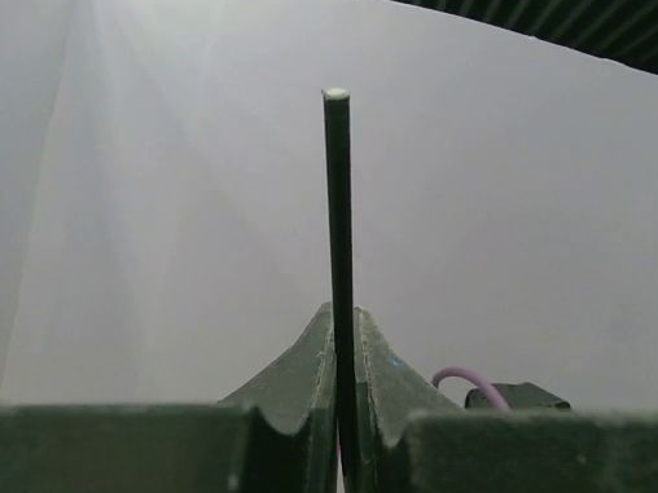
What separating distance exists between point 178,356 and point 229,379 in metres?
0.085

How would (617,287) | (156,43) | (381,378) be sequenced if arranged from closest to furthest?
(381,378) → (617,287) → (156,43)

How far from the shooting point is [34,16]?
27.43 inches

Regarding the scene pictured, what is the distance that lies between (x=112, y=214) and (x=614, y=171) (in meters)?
0.695

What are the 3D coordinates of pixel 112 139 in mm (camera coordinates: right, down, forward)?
(-311, -154, 743)

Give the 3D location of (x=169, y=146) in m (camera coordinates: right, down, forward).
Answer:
(-0.225, -0.140, 0.728)

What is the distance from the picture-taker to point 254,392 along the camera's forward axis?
84 millimetres

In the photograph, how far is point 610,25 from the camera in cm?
300.2

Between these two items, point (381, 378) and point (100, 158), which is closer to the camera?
point (381, 378)

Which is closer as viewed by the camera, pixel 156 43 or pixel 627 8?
pixel 156 43

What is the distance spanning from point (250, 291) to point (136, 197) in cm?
21.4

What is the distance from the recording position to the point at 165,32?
72.1cm

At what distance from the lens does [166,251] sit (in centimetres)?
74.1

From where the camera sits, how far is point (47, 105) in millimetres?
751

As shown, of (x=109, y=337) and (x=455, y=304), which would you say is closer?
(x=455, y=304)

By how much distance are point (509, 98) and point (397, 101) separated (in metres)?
0.146

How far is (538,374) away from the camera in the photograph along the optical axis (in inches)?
26.21

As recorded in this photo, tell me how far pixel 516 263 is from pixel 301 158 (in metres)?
0.320

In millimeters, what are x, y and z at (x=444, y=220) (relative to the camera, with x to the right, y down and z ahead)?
(154, -34, 671)

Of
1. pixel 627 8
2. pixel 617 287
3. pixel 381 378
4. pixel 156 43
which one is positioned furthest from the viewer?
pixel 627 8

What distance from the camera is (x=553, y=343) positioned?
0.662m

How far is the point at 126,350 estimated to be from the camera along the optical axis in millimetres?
766

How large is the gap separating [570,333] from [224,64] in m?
0.594
